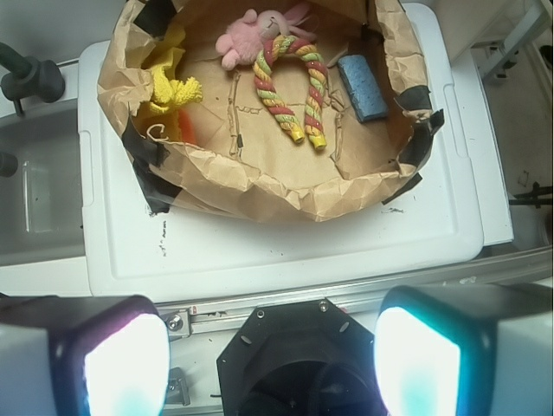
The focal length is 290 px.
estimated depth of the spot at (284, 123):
29.1 cm
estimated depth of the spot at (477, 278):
28.5 cm
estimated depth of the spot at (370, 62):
28.6 cm
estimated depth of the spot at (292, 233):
29.2 cm
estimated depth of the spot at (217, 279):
29.1 cm
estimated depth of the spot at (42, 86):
30.0 cm
